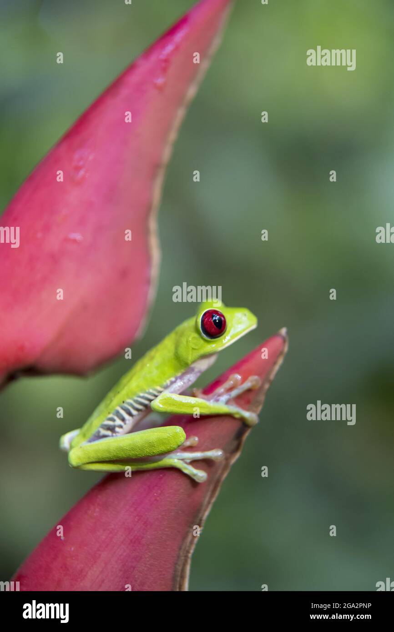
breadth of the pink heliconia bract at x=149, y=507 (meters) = 0.026
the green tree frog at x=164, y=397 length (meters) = 0.054
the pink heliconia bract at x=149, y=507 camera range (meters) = 0.190
